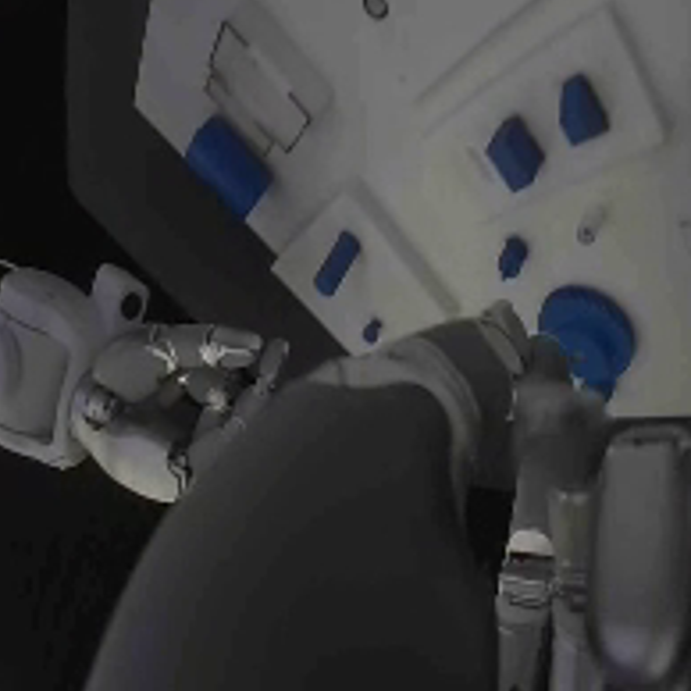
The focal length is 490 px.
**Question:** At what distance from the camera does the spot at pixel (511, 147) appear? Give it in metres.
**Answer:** about 0.199 metres

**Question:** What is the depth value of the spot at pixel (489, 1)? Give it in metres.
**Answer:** about 0.178 metres

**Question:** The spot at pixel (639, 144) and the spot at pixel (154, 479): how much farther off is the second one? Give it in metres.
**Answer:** about 0.122 metres

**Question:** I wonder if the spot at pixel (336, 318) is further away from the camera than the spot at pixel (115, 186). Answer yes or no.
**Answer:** no

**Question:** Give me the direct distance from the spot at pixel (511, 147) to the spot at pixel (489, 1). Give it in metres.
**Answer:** about 0.051 metres

